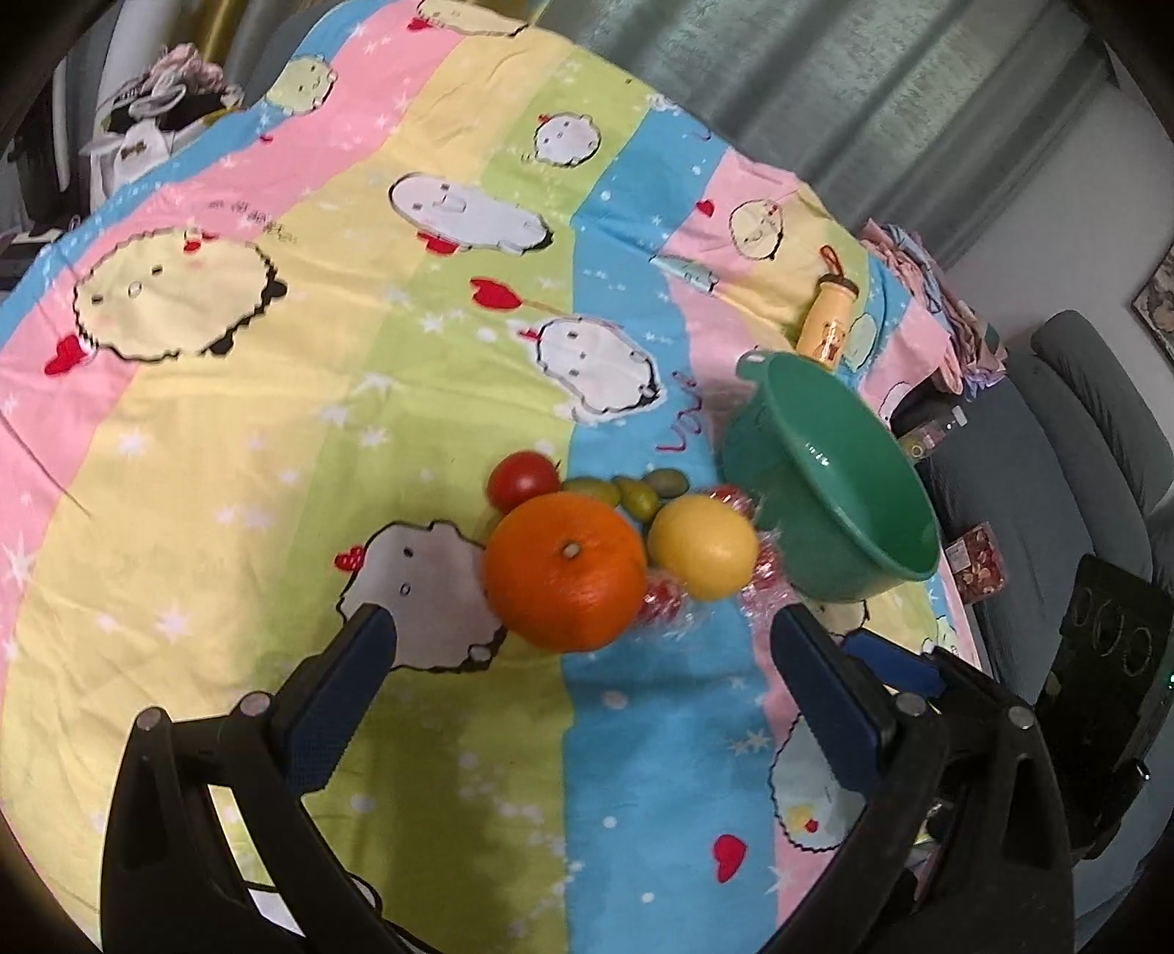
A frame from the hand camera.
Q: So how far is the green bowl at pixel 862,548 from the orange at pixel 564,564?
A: About 17.5 cm.
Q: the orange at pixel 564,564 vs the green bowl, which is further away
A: The green bowl.
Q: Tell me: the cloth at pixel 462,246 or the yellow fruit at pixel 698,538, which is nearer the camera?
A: The yellow fruit.
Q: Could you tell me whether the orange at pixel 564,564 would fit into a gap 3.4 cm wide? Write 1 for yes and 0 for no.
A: 0
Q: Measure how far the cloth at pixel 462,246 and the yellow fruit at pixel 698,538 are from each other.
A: About 29.0 cm.
